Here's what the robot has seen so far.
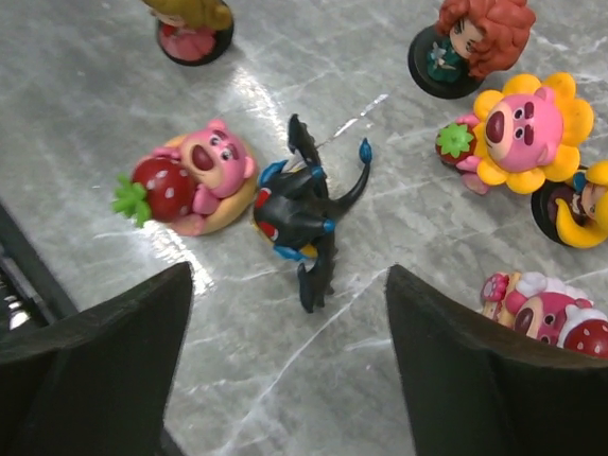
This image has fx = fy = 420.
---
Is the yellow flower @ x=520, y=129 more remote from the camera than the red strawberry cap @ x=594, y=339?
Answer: Yes.
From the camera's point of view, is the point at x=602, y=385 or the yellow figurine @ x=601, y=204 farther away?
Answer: The yellow figurine @ x=601, y=204.
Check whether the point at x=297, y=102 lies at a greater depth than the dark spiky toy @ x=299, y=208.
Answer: Yes.
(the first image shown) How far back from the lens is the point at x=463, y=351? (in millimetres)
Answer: Roughly 79 mm.
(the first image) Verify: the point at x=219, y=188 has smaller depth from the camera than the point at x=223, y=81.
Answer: Yes.
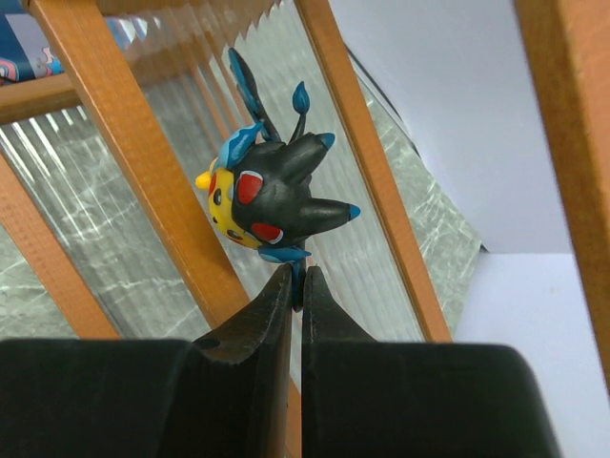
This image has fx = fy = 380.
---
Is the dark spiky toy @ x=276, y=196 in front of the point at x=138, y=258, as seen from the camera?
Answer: Yes.
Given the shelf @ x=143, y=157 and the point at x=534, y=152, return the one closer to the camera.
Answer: The shelf @ x=143, y=157.
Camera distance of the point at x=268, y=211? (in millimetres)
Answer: Roughly 118 mm.
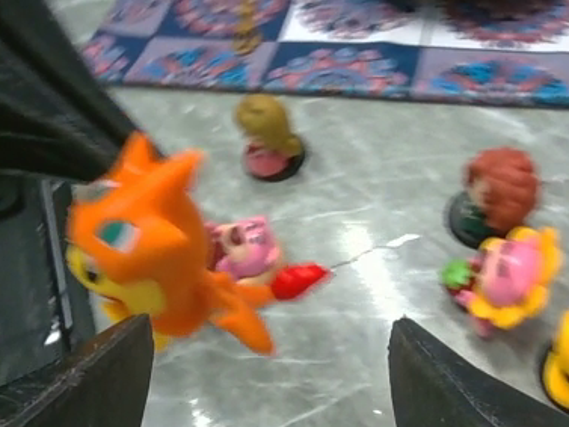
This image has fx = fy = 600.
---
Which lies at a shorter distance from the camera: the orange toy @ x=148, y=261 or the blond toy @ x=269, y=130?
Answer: The orange toy.
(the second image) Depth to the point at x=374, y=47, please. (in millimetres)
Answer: Roughly 459 mm.
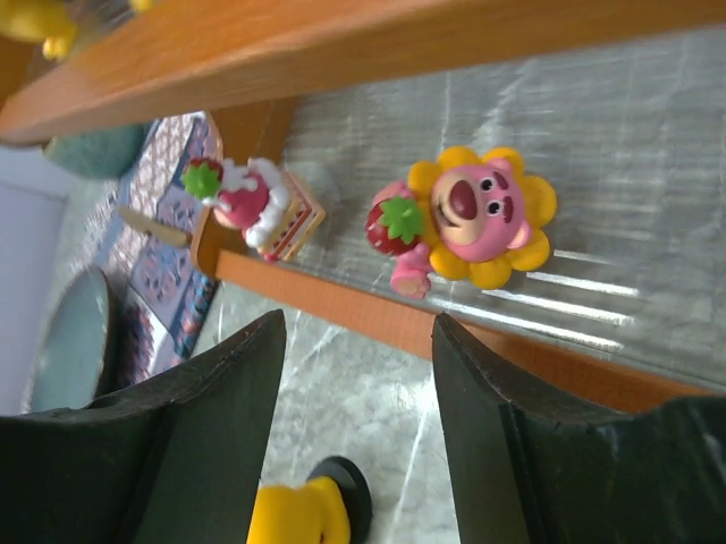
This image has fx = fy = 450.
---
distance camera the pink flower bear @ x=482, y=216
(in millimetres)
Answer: Roughly 157 mm.
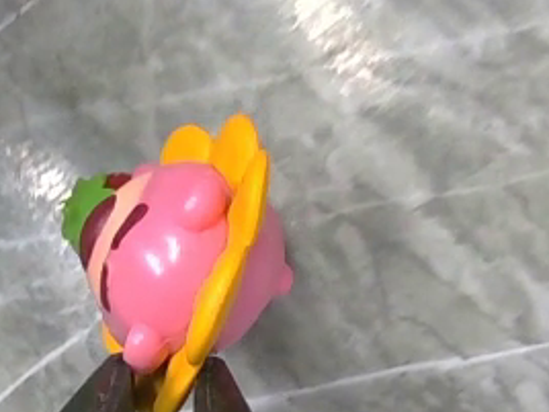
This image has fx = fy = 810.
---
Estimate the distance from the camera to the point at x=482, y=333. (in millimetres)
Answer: Roughly 198 mm.
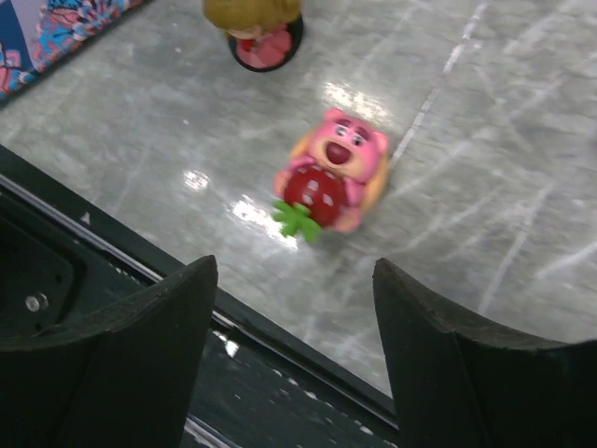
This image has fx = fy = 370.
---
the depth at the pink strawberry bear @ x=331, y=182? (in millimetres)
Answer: Roughly 166 mm.
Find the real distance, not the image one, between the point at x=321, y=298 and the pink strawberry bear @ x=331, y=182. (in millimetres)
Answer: Roughly 84 mm.
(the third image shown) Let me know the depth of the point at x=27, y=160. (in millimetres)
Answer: Roughly 214 mm.
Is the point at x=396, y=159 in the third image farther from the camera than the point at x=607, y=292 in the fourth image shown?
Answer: Yes.
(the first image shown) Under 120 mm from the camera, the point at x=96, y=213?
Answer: No.
